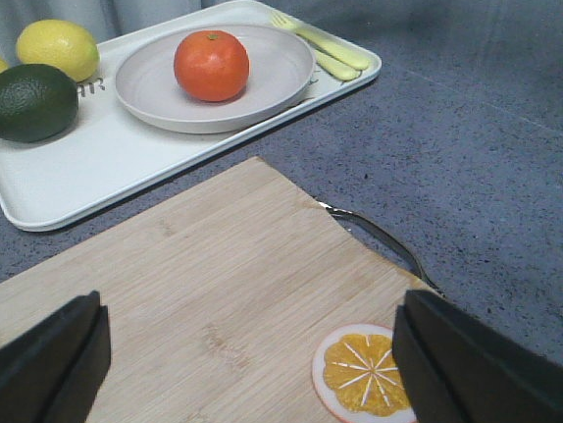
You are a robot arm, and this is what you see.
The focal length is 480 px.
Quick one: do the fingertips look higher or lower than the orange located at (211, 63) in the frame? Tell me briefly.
In the frame, the fingertips appear lower than the orange located at (211, 63).

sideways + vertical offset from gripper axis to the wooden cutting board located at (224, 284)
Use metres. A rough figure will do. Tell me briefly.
You'd move 0.01 meters left and 0.07 meters down.

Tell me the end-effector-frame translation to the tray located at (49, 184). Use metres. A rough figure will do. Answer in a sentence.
The gripper should go 0.16 meters left, 0.04 meters down and 0.28 meters forward.

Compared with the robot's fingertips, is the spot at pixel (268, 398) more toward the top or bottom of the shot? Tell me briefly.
The spot at pixel (268, 398) is closer to the bottom edge than the robot's fingertips.

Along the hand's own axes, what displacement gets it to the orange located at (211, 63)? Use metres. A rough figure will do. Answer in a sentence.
Move the gripper 0.03 meters left, 0.05 meters up and 0.35 meters forward.

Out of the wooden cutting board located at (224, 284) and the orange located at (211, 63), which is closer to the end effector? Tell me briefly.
The wooden cutting board is the nearer one.

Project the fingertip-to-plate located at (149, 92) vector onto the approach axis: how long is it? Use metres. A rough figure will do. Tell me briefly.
0.41 meters.

